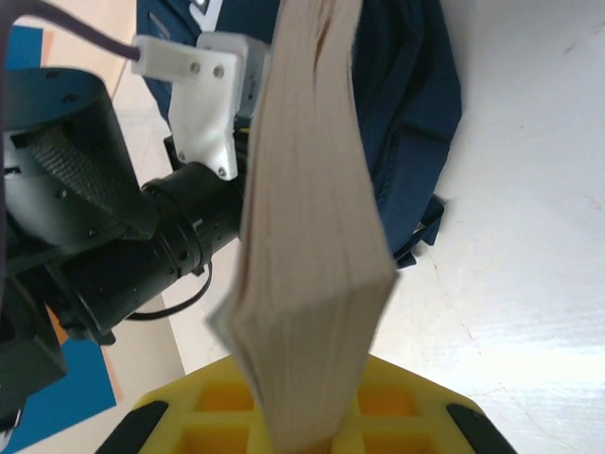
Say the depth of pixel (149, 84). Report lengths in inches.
20.0 inches

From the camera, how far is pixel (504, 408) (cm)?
26.8 centimeters

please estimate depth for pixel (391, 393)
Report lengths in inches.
2.7 inches

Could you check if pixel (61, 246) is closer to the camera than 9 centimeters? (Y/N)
N

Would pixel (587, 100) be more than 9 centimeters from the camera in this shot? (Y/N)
Y

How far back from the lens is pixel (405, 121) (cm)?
23.8 centimeters

